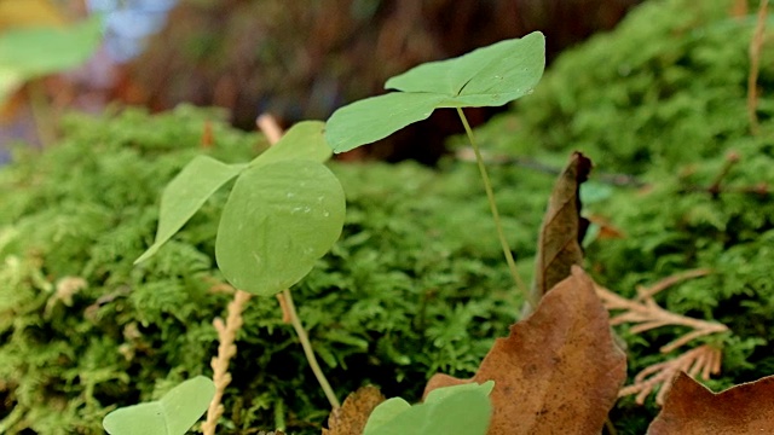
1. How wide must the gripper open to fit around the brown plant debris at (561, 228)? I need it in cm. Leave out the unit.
0.6
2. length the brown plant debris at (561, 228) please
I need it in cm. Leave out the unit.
2.1
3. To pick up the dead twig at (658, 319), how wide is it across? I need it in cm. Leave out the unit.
1.4
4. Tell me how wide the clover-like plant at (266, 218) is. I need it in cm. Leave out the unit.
2.6
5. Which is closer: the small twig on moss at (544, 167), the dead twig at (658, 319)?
dead twig
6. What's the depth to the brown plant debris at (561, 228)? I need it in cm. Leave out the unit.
13.7
